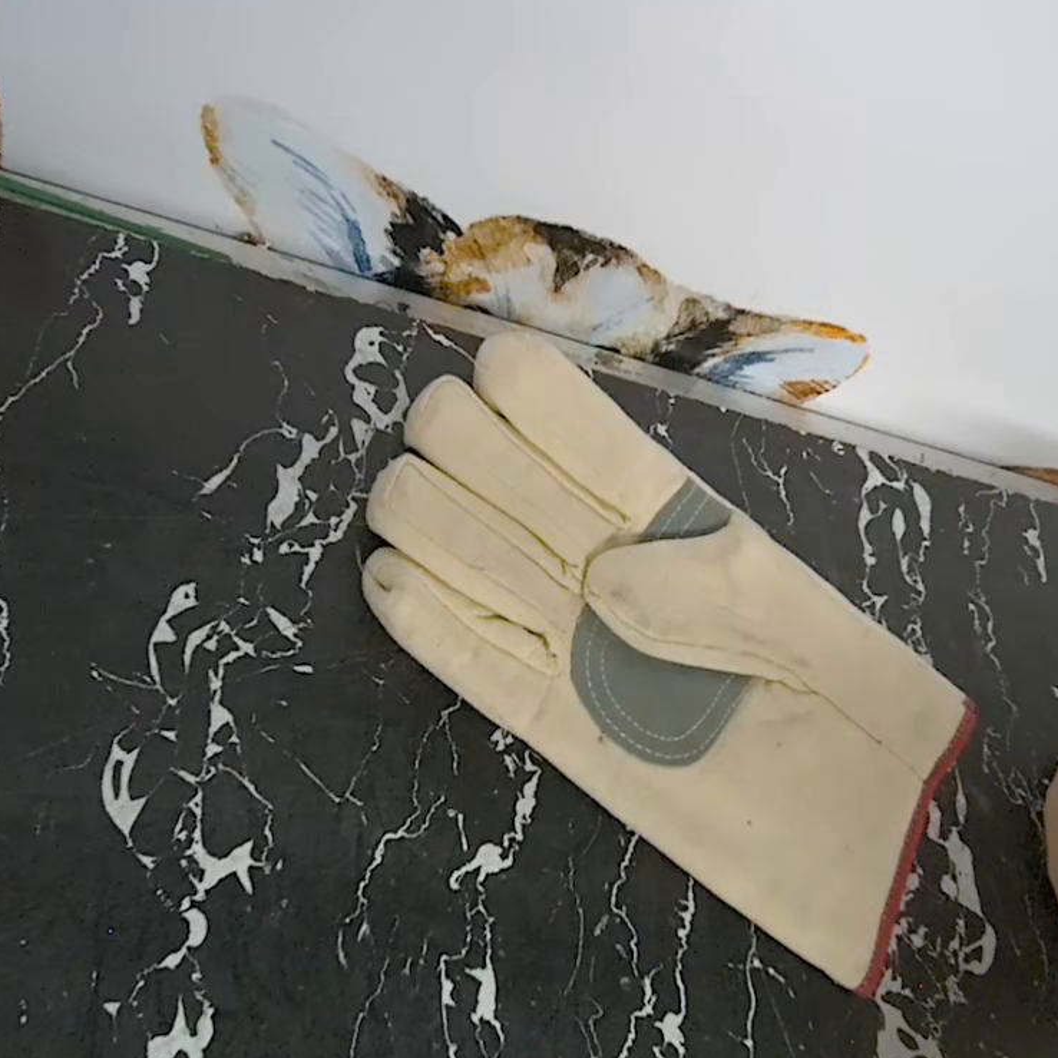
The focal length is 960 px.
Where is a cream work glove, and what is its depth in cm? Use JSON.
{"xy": [577, 587], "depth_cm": 35.6}
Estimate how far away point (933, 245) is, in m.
0.386
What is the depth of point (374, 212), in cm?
38.8
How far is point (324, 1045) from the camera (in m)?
0.284
